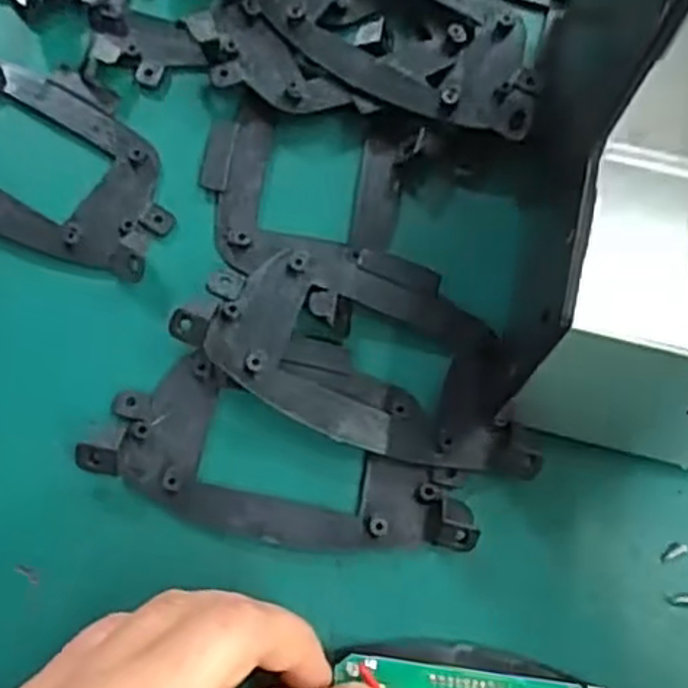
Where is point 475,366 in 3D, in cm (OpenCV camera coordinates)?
(4.4, 0.8, 29.9)

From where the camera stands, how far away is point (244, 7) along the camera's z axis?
34.1 centimetres

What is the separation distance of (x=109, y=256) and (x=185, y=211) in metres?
0.033

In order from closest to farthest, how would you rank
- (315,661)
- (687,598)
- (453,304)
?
(315,661)
(687,598)
(453,304)

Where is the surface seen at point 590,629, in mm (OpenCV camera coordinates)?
(78, 91, 274)

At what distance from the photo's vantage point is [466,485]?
285 mm

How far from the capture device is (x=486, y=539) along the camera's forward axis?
280 millimetres

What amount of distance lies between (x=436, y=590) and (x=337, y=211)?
14.1 cm

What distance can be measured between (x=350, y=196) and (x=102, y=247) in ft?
0.304

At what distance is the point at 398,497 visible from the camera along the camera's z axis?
28.1 cm

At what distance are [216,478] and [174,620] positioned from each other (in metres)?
0.069

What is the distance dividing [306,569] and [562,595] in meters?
0.083

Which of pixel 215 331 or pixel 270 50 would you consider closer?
pixel 215 331

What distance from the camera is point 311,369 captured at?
0.290 m

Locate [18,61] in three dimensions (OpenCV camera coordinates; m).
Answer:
(-0.126, -0.108, 0.335)

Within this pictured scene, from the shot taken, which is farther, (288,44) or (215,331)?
(288,44)

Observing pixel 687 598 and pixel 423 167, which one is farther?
pixel 423 167

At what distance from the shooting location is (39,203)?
309 mm

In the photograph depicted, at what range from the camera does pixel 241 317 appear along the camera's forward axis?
288 millimetres

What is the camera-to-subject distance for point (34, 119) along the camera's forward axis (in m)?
0.325

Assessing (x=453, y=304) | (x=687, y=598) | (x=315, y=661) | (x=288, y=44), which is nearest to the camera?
(x=315, y=661)

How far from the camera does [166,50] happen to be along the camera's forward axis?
1.127ft

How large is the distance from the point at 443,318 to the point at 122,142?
0.136 metres
